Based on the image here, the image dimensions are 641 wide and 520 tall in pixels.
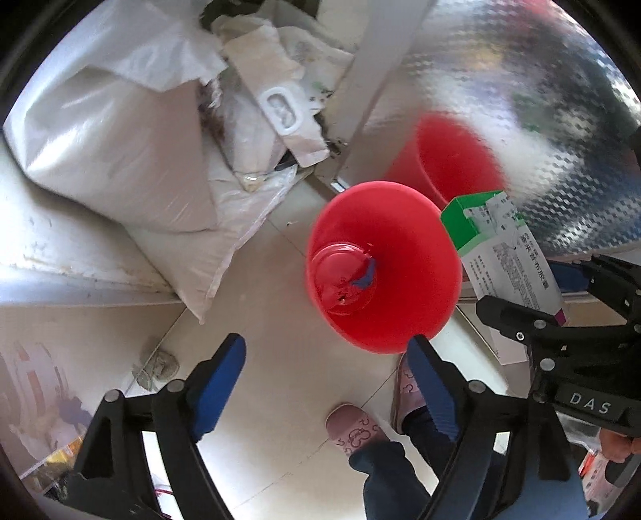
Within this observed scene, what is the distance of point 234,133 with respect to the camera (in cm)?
27.8

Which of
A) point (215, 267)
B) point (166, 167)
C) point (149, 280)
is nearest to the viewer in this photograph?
point (166, 167)

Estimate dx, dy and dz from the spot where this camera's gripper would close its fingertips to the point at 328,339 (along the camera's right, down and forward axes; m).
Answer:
(0.010, 0.114, 0.372)

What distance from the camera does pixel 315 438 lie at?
0.47m

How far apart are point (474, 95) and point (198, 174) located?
1.064 feet

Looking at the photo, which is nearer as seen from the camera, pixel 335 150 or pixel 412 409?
pixel 335 150

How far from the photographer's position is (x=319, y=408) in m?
0.48

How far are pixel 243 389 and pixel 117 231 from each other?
15.38 inches

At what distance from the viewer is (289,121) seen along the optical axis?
11.05 inches

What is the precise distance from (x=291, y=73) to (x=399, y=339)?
37.2 centimetres

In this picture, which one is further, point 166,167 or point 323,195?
point 323,195

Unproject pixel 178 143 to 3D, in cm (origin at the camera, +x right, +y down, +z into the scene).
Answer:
(-14.4, -12.4, 18.7)

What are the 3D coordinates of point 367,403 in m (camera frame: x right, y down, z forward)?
(0.100, 0.312, 0.500)

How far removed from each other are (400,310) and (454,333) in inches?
10.91

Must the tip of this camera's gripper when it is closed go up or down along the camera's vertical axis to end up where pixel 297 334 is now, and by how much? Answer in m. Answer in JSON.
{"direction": "down", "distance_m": 0.101}

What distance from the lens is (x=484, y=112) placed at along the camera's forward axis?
158 mm

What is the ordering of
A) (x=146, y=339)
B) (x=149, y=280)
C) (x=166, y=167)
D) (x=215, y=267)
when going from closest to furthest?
1. (x=166, y=167)
2. (x=149, y=280)
3. (x=215, y=267)
4. (x=146, y=339)

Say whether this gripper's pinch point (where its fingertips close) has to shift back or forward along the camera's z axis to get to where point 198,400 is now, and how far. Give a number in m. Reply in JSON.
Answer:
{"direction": "back", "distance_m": 0.065}

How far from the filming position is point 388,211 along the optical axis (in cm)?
36.3

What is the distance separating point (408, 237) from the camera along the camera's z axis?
15.14 inches

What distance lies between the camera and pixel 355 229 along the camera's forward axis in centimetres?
43.9

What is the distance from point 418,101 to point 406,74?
34mm

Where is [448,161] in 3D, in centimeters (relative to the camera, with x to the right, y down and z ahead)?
(14.9, -12.8, 24.4)

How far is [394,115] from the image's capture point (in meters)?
0.24

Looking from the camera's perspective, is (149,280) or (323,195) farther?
(323,195)

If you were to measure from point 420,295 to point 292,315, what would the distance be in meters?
0.26

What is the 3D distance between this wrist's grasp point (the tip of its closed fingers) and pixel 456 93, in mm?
240
